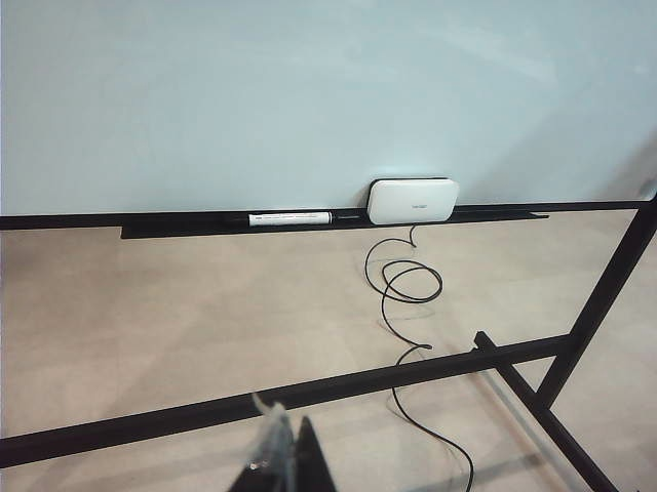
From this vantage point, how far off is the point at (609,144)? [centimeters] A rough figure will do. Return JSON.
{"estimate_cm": 73}
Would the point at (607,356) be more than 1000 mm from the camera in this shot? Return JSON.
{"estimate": true}
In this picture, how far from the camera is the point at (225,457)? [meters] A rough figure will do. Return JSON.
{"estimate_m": 1.05}
